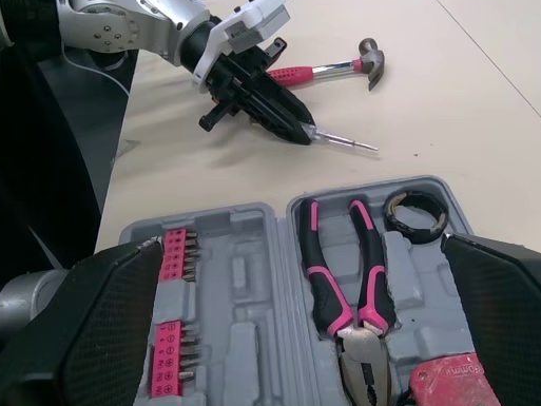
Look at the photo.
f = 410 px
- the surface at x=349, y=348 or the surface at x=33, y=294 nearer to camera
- The nearer one is the surface at x=349, y=348.
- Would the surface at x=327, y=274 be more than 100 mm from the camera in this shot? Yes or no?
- Yes.
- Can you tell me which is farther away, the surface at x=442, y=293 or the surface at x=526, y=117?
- The farther one is the surface at x=526, y=117.
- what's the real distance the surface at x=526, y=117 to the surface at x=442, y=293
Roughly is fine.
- It comes to 216 mm.
